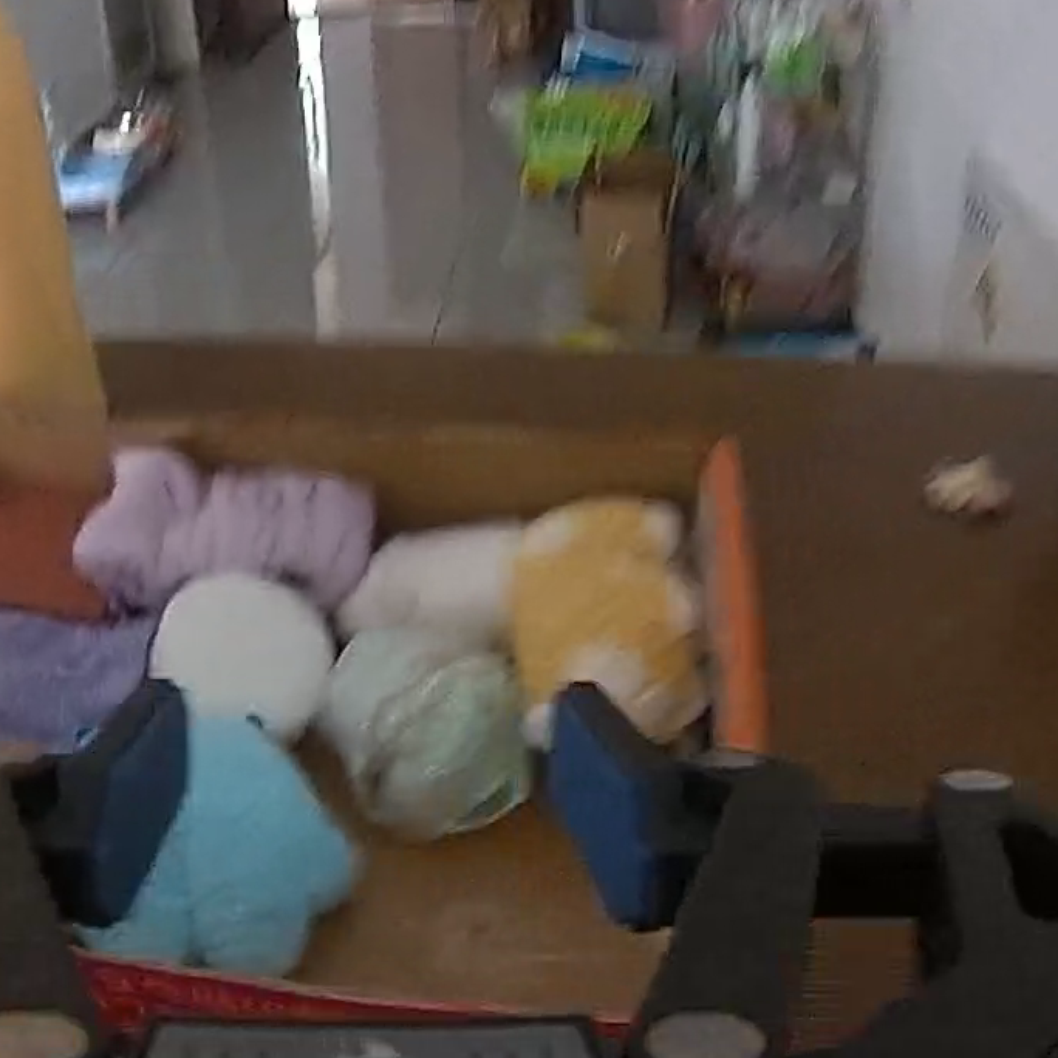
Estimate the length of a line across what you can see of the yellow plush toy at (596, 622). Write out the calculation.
Real size ≈ 5.8 cm
Edges: (510, 630), (700, 614)
Size in pixels = √((700 - 510)² + (630 - 614)²) = 191 px
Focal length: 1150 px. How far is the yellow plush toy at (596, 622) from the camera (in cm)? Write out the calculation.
Depth = focal length · real size / size in pixels = 1150 · 5.8 / 191 = 34.9 cm
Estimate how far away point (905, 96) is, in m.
1.607
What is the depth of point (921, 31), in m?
1.511
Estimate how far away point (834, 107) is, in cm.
183.8
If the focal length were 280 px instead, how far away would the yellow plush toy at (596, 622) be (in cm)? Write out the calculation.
Depth = focal length · real size / size in pixels = 280 · 5.8 / 191 = 8.5 cm
